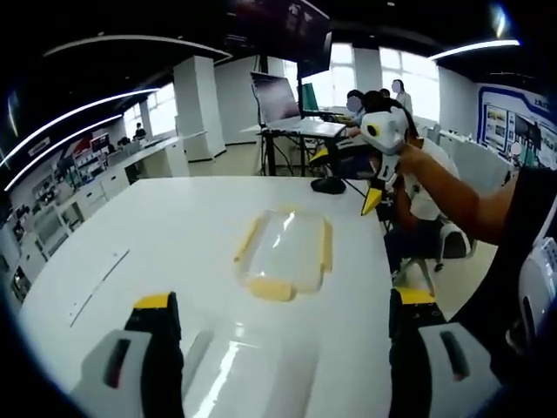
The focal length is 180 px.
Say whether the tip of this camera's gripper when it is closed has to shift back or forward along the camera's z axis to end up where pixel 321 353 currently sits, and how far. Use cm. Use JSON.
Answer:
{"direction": "forward", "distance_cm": 4.1}

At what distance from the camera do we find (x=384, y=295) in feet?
0.72

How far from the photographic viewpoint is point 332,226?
1.225ft

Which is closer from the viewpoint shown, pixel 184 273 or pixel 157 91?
pixel 184 273

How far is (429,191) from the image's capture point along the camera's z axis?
0.30m

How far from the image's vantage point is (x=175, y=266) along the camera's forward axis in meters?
0.30

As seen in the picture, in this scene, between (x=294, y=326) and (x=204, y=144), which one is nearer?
(x=294, y=326)

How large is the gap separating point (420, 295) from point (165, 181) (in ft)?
3.11

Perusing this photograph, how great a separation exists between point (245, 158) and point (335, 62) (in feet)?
10.36

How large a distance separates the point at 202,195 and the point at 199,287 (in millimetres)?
369

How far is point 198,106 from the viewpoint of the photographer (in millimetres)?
3267

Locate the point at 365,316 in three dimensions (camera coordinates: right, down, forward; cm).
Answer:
(11.1, 14.7, 20.0)

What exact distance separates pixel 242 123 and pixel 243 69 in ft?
5.01

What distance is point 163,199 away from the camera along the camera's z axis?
0.57m

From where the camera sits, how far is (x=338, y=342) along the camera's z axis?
0.575 feet

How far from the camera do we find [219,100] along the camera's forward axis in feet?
13.63

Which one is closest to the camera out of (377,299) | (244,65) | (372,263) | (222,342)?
(222,342)

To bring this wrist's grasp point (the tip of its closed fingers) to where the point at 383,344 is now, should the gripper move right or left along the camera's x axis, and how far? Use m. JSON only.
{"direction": "right", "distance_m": 0.129}

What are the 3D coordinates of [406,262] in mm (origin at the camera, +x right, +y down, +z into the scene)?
(770, 340, 921)

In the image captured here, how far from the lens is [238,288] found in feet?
0.86

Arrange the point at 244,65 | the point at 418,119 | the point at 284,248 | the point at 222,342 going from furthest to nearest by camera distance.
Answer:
the point at 244,65, the point at 418,119, the point at 284,248, the point at 222,342

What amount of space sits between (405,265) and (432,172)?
0.90 m

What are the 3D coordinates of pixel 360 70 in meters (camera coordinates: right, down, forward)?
(1.818, -3.220, 3.139)

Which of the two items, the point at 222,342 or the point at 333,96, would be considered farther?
the point at 333,96

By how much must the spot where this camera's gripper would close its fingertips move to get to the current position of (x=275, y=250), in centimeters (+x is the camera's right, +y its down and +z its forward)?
(-1.2, 2.7, 20.6)

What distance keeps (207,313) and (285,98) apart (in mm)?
870

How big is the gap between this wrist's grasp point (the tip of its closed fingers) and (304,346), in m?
0.13
